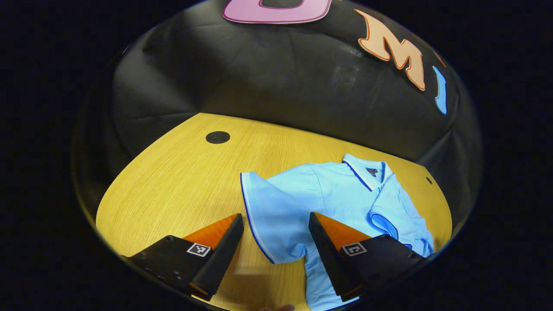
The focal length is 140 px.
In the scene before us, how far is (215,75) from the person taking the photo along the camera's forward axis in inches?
10.68

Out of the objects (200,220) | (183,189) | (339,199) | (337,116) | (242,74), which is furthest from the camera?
(337,116)

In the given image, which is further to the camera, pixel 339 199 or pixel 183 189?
pixel 339 199

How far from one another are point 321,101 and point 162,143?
0.392 meters

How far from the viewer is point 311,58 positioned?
233mm

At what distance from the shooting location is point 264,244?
118mm

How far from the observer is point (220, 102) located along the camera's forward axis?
0.331 m

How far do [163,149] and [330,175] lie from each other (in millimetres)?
330

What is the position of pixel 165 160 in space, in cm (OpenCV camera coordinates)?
(-19.6, 0.2, 18.7)

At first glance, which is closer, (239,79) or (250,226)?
(250,226)

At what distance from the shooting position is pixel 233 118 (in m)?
0.358

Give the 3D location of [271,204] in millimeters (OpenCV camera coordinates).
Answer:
(-6, 62, 160)

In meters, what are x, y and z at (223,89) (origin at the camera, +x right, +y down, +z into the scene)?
(-0.139, -0.207, 0.302)

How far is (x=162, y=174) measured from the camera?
16.1 centimetres

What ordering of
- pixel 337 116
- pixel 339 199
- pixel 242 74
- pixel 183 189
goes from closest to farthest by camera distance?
pixel 183 189, pixel 339 199, pixel 242 74, pixel 337 116

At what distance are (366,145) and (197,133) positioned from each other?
494 mm

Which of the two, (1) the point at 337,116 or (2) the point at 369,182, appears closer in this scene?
(2) the point at 369,182

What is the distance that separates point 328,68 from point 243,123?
27.2 cm

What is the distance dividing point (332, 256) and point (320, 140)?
0.317m

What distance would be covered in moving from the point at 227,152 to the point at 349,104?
1.070 ft

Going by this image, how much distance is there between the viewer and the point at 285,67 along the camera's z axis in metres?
0.256

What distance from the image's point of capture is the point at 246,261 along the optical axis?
10.3cm

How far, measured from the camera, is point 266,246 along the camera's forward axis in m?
0.116
